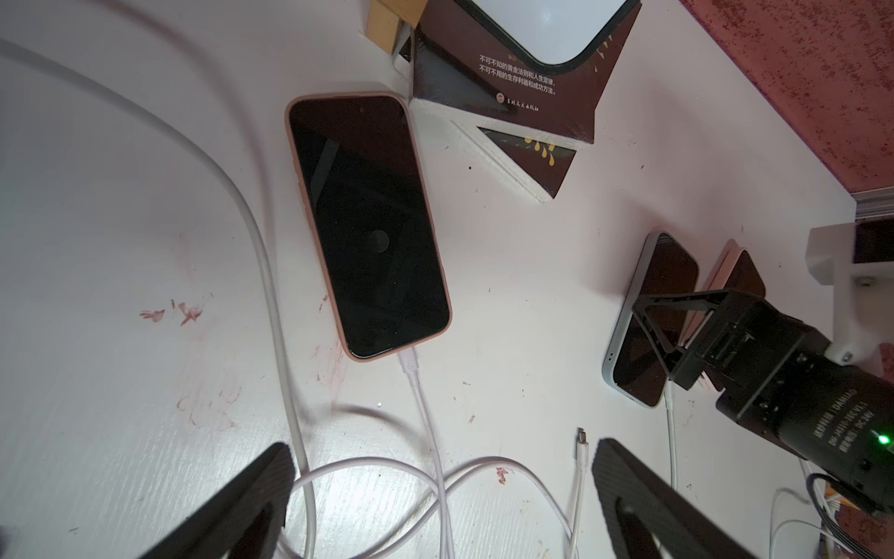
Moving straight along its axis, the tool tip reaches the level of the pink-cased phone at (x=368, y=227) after 0.123 m.
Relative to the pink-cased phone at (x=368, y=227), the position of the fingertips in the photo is lower.
